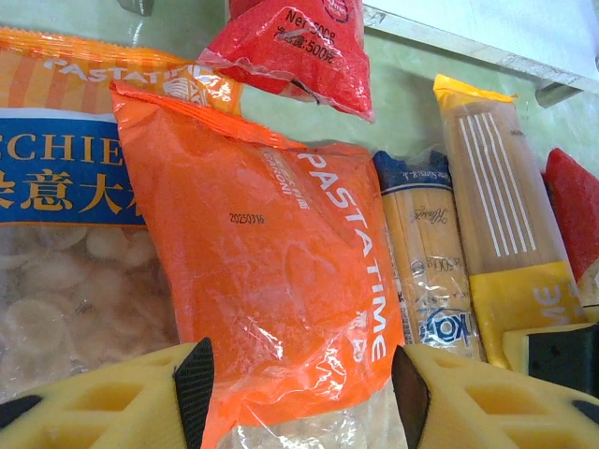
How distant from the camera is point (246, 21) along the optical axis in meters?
0.16

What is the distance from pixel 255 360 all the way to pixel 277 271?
35 millimetres

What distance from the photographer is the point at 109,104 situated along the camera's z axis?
6.46 inches

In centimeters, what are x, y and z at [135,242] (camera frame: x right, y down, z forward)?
(-7.5, 0.8, 16.7)

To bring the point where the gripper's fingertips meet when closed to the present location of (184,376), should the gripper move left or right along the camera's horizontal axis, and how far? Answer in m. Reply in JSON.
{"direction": "left", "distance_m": 0.025}

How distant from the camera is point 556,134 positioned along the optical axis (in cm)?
44.8

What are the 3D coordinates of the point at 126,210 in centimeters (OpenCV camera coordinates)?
(-7.4, -0.6, 15.7)

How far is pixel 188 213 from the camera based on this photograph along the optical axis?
0.448 feet

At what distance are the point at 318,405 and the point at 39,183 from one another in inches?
5.68

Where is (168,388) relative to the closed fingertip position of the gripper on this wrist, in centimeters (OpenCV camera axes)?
(-2.5, 0.0, -2.8)

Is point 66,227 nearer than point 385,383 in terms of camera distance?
Yes

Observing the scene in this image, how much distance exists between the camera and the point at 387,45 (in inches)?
13.28

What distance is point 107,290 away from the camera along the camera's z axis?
6.30 inches

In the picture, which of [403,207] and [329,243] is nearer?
[329,243]

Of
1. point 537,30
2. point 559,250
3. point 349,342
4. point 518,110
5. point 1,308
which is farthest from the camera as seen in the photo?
point 518,110

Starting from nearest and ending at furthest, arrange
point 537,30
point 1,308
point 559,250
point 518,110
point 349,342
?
point 1,308 < point 349,342 < point 559,250 < point 537,30 < point 518,110

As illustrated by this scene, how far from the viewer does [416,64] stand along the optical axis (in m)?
0.35

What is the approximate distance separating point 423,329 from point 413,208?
0.280ft

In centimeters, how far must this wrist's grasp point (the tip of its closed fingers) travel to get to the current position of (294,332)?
5.4

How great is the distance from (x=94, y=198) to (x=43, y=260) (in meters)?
0.03

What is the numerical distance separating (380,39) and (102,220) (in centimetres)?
29.3

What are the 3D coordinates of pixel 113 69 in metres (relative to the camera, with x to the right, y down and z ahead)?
(-0.093, -0.077, 0.182)

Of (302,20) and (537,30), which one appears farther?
(537,30)

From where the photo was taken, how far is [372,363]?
18.1 centimetres

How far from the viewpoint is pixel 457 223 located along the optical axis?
0.925 feet

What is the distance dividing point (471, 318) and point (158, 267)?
21.9cm

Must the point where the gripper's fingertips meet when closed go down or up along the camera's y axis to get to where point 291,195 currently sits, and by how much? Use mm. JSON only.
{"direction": "up", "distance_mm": 43}
